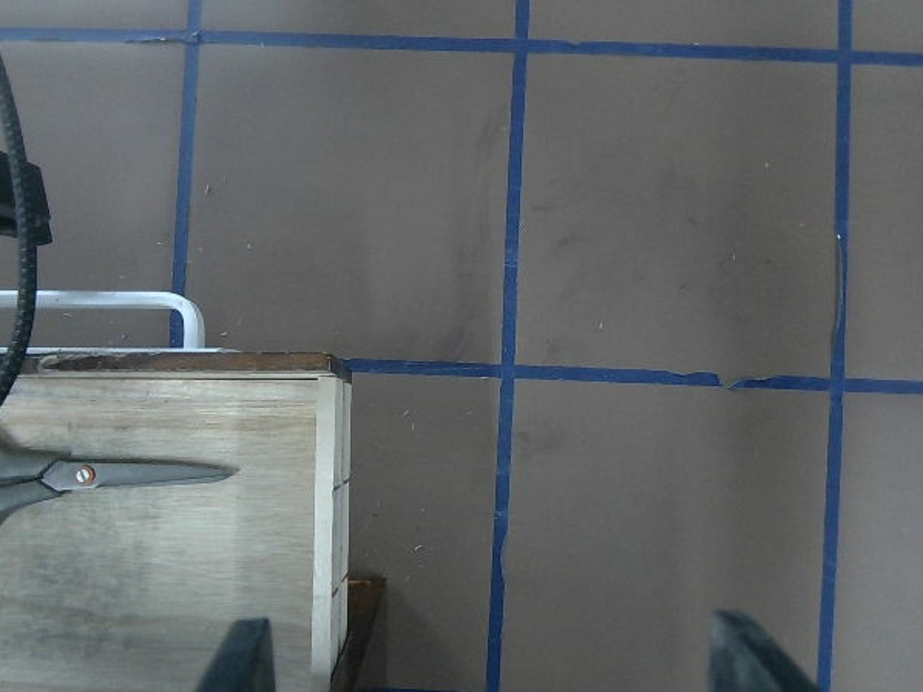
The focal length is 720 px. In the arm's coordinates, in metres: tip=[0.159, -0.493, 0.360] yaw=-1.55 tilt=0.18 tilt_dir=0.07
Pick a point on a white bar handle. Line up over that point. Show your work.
White bar handle: at (187, 308)
Spot straight below the gripper: (459, 490)
Gap right in the image ≈ -0.142 m
Gap up in the image ≈ 0.110 m
Image right, in the arm's axes = (cos(yaw), sin(yaw)) = (cos(-1.55), sin(-1.55)) = (0.021, -1.000)
Image up, in the arm's axes = (-sin(yaw), cos(yaw)) = (1.000, 0.021)
Move = gap right · image right + gap up · image up = -0.142 · (0.021, -1.000) + 0.110 · (1.000, 0.021) = (0.107, 0.144) m
Goal = tip + move = (0.159, -0.493) + (0.107, 0.144) = (0.266, -0.349) m
Distance to move = √(0.107² + 0.144²) = 0.179 m
Lined up before moving (within 0.02 m)? 0.179 ≥ 0.02, so no
